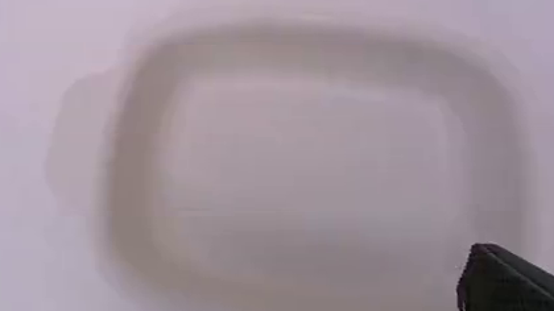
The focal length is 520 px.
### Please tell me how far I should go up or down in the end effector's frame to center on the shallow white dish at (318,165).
down by 7.6 cm

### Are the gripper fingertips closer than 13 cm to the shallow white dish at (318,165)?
no

